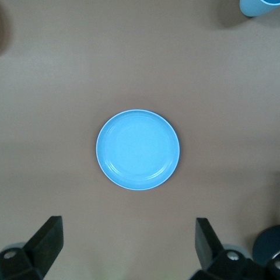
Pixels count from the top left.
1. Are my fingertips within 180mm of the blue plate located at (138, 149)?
no
